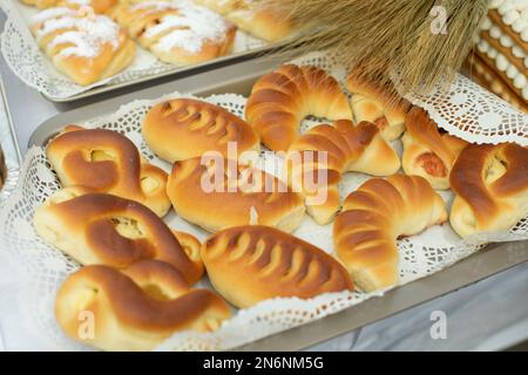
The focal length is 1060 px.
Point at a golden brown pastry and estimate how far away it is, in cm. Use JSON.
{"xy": [134, 306], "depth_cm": 72.8}
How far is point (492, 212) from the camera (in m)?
0.841
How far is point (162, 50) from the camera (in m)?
1.027
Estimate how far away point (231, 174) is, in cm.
85.1
